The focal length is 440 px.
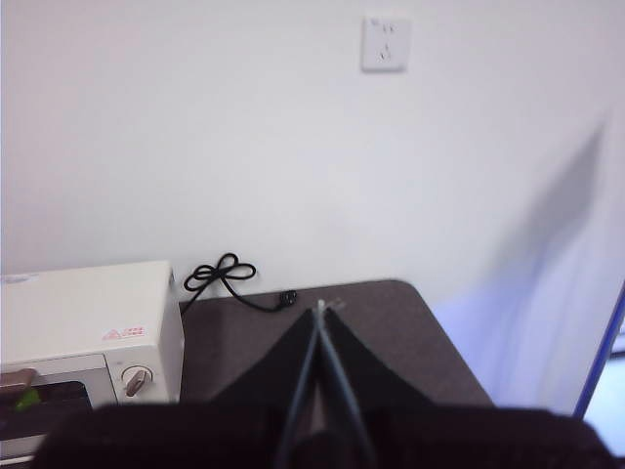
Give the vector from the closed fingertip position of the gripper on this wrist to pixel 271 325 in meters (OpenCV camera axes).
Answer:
(-0.100, 0.160, 0.773)

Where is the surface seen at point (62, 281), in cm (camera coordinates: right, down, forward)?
(-38.4, 7.3, 65.7)

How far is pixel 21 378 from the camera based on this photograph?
0.510 metres

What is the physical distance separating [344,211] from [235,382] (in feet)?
2.835

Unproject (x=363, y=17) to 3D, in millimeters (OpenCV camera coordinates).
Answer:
(75, -375, 768)

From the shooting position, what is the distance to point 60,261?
0.858 m

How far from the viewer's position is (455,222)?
40.12 inches

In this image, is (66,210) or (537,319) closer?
(66,210)

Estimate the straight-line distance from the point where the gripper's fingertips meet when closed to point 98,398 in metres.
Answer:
0.558

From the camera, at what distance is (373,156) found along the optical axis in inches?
35.34

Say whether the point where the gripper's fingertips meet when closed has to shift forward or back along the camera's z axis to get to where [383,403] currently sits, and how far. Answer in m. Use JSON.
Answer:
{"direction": "back", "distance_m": 0.045}

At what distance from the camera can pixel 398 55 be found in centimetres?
81.2

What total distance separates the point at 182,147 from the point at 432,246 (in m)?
0.597

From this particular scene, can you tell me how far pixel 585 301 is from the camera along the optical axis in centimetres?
124.9

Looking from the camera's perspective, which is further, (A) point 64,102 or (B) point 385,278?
(B) point 385,278

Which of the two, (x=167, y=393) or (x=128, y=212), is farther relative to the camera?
(x=128, y=212)

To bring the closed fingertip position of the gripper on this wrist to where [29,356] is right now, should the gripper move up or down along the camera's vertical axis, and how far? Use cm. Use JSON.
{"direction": "down", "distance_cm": 11.6}

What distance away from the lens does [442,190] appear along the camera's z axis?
97.1 cm

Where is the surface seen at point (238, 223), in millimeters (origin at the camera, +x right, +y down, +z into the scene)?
(-168, -20, 903)

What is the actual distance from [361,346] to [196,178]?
787 millimetres

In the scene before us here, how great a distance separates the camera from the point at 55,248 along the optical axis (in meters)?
0.844

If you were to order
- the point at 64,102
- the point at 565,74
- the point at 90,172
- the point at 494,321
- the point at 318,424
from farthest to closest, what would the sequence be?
the point at 494,321 → the point at 565,74 → the point at 90,172 → the point at 64,102 → the point at 318,424

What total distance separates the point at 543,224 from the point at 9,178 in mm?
1133

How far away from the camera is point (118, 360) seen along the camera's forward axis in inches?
21.48

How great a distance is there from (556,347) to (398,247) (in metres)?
0.674

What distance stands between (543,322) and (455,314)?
294 millimetres

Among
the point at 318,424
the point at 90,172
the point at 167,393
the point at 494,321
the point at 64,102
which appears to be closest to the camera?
the point at 318,424
